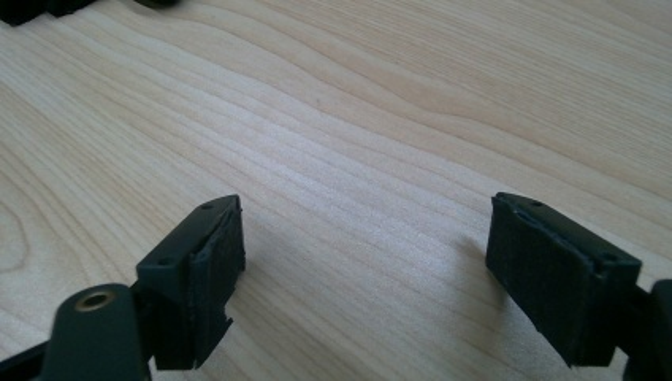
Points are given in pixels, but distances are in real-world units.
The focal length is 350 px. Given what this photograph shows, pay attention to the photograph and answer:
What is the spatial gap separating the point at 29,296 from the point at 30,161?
5.2 centimetres

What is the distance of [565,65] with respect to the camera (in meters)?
0.150

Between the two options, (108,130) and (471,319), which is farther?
(108,130)

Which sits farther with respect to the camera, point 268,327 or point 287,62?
point 287,62

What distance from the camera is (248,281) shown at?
0.105 metres

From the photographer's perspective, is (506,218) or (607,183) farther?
(607,183)

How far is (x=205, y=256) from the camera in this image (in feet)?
0.206

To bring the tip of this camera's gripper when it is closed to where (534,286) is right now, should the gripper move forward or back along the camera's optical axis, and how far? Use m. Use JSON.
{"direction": "back", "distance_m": 0.038}

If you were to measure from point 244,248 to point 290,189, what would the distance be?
0.085 feet

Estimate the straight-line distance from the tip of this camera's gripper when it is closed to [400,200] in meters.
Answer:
0.015

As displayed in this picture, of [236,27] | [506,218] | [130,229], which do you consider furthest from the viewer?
[236,27]

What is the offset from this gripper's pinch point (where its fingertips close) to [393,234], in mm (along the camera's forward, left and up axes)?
(1, -10, -8)

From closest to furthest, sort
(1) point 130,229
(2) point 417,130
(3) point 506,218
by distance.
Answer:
(3) point 506,218 < (1) point 130,229 < (2) point 417,130

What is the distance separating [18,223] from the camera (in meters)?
0.111

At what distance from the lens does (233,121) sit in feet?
0.441

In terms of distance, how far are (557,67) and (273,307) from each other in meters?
0.153

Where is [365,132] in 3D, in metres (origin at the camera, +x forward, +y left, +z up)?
(0.132, -0.011, 0.022)

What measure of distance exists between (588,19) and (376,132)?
0.414 ft

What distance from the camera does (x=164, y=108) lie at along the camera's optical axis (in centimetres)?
13.7

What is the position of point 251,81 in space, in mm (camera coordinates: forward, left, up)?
(144, 35, 45)

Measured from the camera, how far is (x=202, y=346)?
0.061 metres

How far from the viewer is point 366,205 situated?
0.118 m

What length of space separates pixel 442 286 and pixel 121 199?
11.0cm

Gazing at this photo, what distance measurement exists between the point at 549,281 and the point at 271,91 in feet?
0.382

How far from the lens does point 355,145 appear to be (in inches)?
5.09

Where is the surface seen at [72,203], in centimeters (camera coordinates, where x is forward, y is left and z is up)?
(11.6, 8.9, -0.5)

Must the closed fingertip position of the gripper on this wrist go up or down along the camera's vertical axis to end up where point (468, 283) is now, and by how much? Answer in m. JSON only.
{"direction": "down", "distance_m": 0.022}
